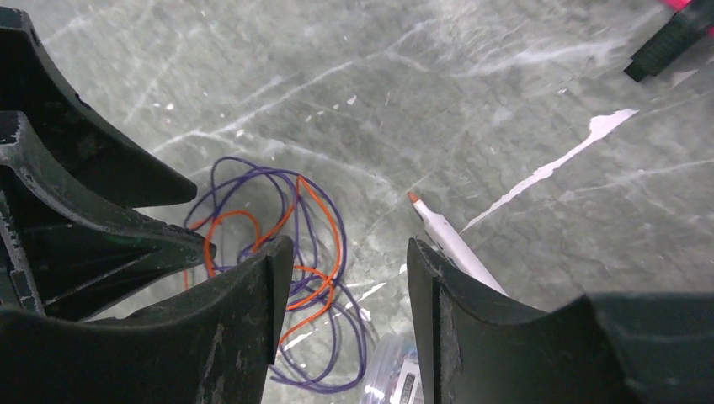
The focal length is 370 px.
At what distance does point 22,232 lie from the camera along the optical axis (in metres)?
0.127

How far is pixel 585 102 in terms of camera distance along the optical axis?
0.600ft

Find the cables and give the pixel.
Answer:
(296, 202)

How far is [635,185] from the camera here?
0.574 feet

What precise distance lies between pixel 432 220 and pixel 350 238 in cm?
5.2

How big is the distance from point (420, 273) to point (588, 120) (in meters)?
0.136

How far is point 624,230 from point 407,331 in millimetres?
123

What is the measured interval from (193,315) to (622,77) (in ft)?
0.690

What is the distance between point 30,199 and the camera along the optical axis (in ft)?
0.405

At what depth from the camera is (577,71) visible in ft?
0.605

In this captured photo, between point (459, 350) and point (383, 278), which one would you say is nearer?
point (459, 350)

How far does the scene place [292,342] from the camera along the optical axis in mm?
232

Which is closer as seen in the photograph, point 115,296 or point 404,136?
point 115,296

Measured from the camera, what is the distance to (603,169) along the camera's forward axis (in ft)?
0.589

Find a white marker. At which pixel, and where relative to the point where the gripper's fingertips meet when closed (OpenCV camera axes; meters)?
[446,236], offset (0.050, 0.000, 0.045)

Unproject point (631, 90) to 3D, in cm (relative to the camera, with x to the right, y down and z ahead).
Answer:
(13.1, -5.4, 17.7)

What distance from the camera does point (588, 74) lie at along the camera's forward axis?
7.20 inches

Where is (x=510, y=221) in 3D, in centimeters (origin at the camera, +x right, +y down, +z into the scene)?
(7.8, 1.1, 19.3)

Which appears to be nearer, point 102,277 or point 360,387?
point 102,277
